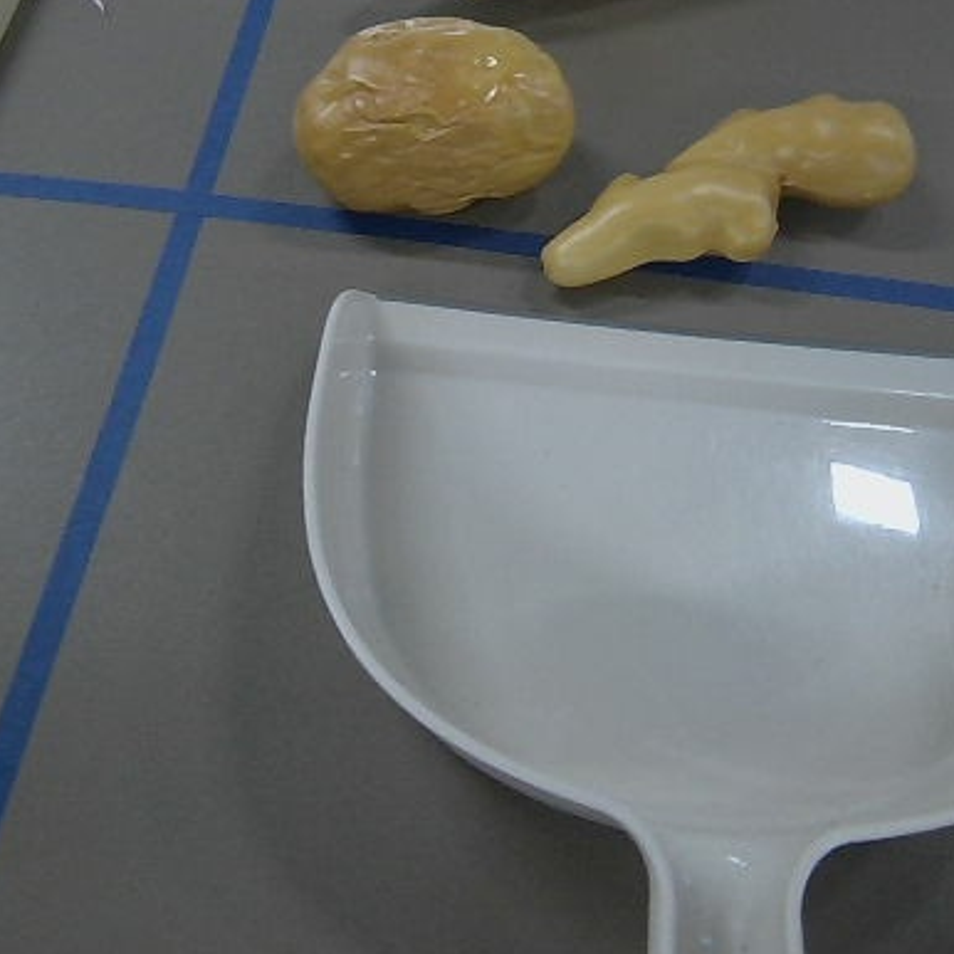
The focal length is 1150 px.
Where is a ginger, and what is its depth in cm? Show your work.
Position in the image: (836, 151)
Edges: (548, 273), (902, 116)
Span in the image = sqrt((902 - 548)**2 + (273 - 116)**2) = 387 px
Real span ~ 13.2 cm
Distance = focal length * real span / span in the image = 1150 * 13.2 / 387 = 39.2 cm
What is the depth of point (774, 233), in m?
0.379
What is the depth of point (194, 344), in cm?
37.5
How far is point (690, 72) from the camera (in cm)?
43.6
